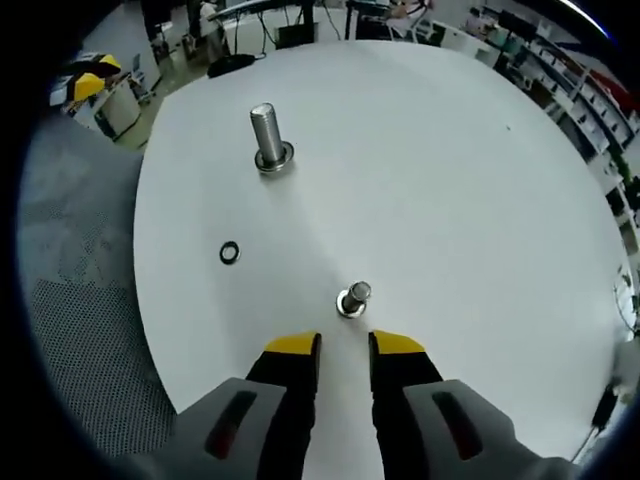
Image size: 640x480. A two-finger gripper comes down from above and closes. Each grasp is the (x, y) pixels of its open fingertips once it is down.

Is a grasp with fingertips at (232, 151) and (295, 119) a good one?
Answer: Yes

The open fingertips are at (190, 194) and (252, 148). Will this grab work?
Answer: No

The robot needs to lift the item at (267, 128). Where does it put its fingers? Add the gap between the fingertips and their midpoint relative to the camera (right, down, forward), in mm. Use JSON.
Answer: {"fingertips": [[240, 149], [296, 130]], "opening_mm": 49, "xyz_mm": [-55, -82, 151]}

